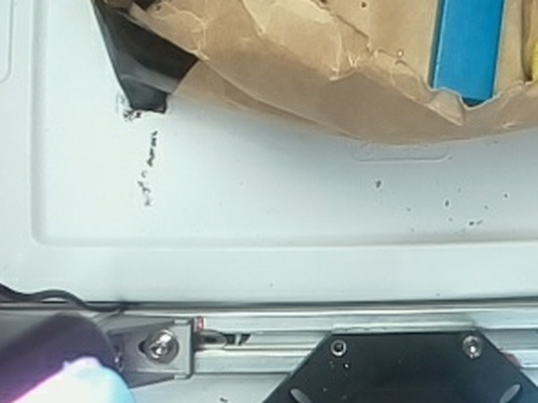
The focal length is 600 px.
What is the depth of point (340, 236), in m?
0.290
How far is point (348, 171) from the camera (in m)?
0.293
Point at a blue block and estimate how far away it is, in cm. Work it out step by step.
Location: (468, 37)
Endpoints: (434, 34), (499, 42)
Apparent size = √((499 − 434)² + (42 − 34)²) = 65 px
Physical size ≈ 3.1 cm
Depth = focal length × physical size ÷ apparent size = 600 × 3.1 ÷ 65 = 28.6 cm
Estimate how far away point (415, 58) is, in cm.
30.0
